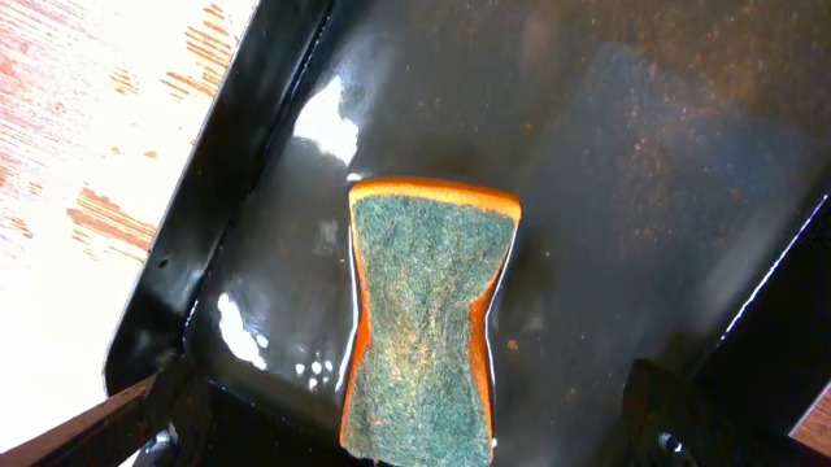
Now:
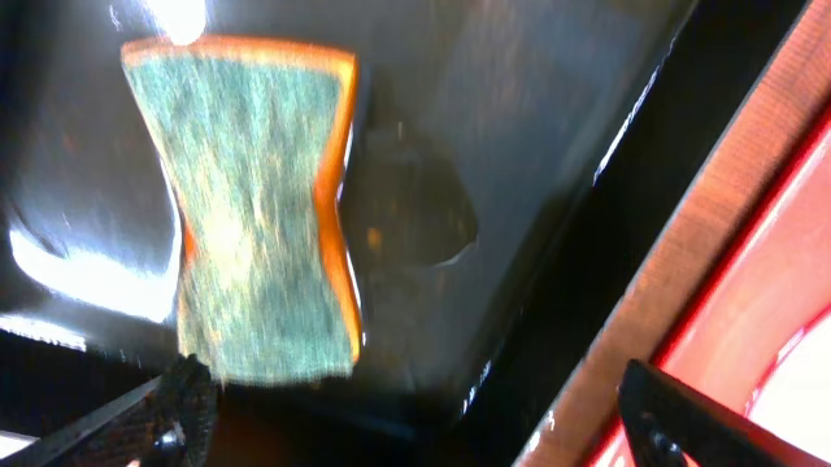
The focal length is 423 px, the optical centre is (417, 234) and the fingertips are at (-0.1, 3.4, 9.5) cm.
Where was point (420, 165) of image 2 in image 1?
[563, 288]
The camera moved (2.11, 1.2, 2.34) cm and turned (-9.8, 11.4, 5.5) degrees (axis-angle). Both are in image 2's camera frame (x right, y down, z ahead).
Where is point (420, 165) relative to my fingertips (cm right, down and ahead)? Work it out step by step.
Match in image 1: (563, 288)
Lens distortion: small
With the camera's turn undone = (563, 288) rotated by (9.8, -11.4, -5.5) degrees = (474, 205)
Parallax in x = 474 - 420 = 54 px
Pixels from centre = 474 - 417 = 57 px
Depth = (focal length * move right - pixels from centre * move ahead) / parallax = (423 * 2.11 - 57 * 2.34) / 54 = (892.53 - 133.38) / 54 = 759.15 / 54 = 14.1 cm
Right of the camera = (x - centre x) * depth / focal length = (420 - 417) * 14.1 / 423 = 0.1 cm
Down from the camera = (y - centre y) * depth / focal length = (165 - 234) * 14.1 / 423 = -2.3 cm
From the fingertips = (right, down, depth) - fingertips = (0.1, -2.3, 14.1) - (-0.1, 3.4, 9.5) = (0.2, -5.7, 4.6) cm
Is that point where the fingertips would close? no
